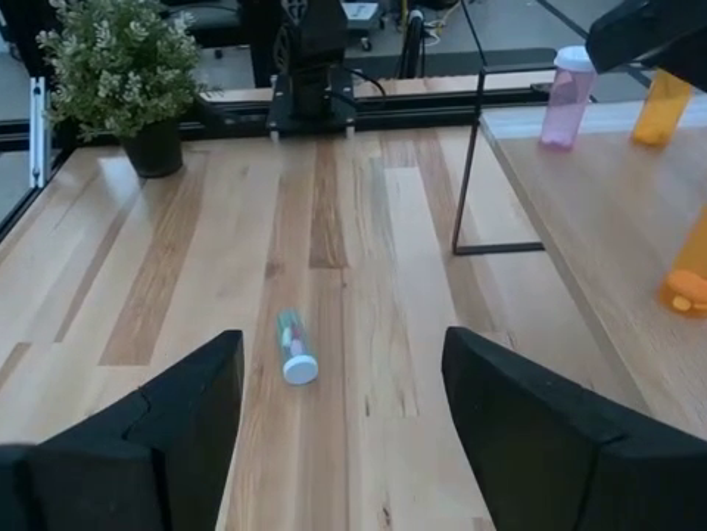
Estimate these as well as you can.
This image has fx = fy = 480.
Does the right half of the photo contain less or more of the pink bottle near (575, 80) than the left half?

More

If something is placed just right of the pink bottle near (575, 80) in the picture, is it on the side of the pink bottle near (575, 80) that faces the potted plant?

No

To grab the potted plant, should the gripper move toward the right or left side of the image?

Left

